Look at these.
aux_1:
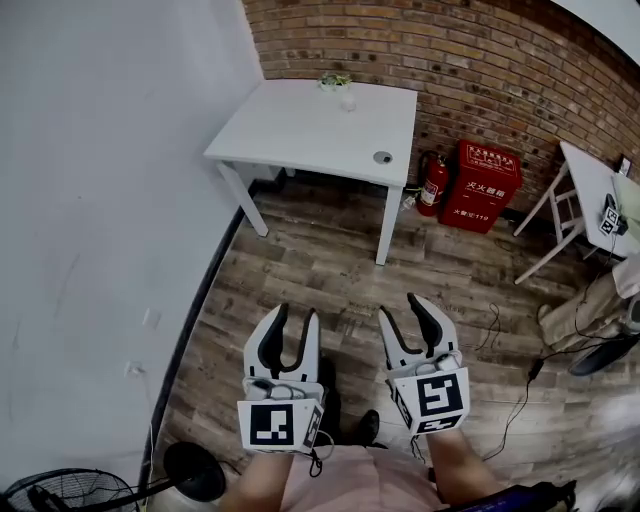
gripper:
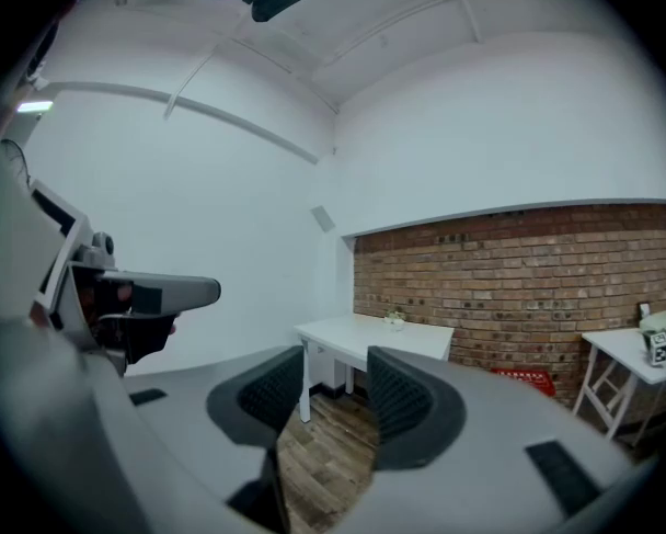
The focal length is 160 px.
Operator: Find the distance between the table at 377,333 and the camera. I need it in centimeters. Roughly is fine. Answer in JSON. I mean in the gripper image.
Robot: {"estimate_cm": 88}
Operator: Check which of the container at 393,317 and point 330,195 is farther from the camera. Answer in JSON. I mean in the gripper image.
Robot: {"estimate": "point 330,195"}
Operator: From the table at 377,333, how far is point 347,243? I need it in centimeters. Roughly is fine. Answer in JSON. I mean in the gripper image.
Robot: {"estimate_cm": 82}
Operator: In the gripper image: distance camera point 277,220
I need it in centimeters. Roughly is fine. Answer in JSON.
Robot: {"estimate_cm": 115}
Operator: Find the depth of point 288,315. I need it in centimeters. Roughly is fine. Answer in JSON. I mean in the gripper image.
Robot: {"estimate_cm": 117}
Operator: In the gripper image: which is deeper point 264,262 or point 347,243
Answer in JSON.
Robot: {"estimate": "point 347,243"}
